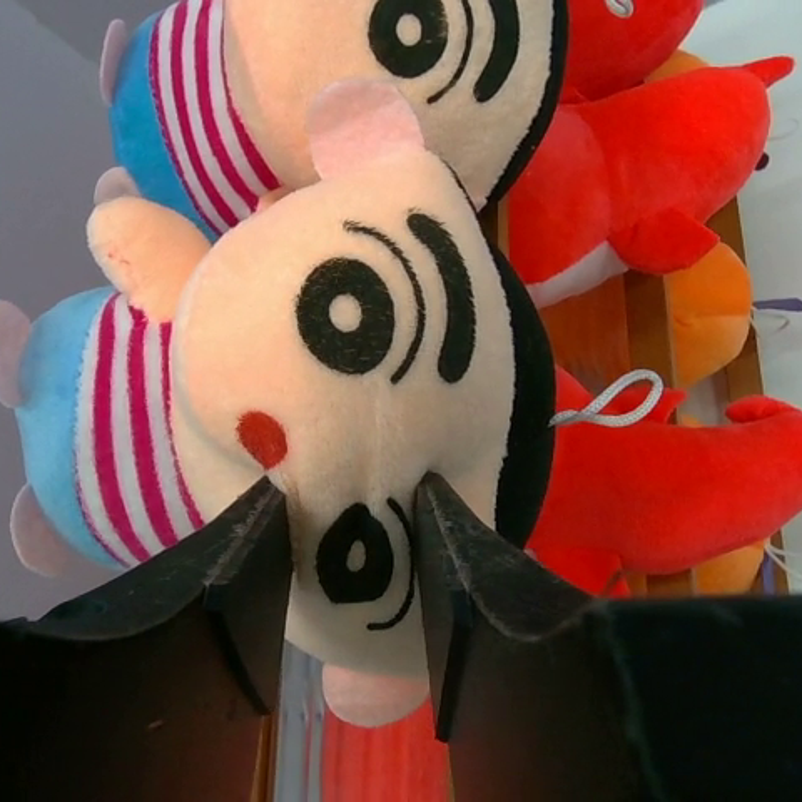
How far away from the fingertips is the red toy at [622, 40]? 29.4 centimeters
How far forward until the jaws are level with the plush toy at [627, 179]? 17.7 centimeters
